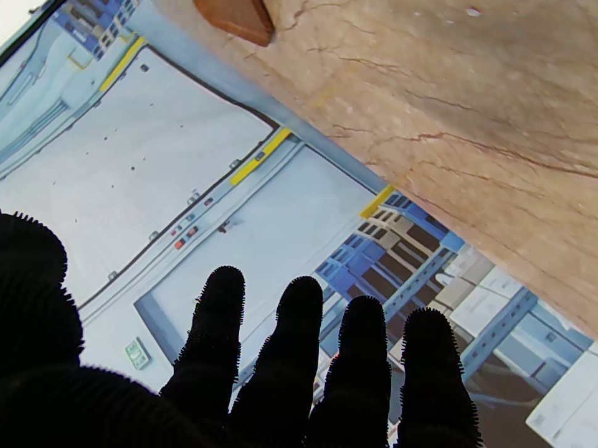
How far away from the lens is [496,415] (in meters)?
0.383

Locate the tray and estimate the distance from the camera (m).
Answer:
(238,18), 0.462 m

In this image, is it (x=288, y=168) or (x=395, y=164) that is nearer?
(x=395, y=164)

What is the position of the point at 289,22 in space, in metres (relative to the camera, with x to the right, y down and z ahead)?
(-0.012, -0.228, 0.394)

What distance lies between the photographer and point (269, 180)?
0.574 m

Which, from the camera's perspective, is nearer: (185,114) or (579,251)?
(579,251)

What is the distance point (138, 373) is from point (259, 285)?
21.5 centimetres

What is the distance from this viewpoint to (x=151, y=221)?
584 mm

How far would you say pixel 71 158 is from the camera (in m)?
0.725

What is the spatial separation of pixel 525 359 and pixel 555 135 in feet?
0.915

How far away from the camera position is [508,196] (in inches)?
12.80

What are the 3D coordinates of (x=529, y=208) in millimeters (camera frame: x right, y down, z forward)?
(197, -13, 316)

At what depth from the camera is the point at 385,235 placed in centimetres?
49.3

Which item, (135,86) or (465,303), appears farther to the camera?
(135,86)

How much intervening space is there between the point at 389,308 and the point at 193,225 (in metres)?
0.332

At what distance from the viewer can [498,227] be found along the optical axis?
377 millimetres

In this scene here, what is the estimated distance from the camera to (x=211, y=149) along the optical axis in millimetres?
635

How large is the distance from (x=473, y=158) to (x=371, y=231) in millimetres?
195
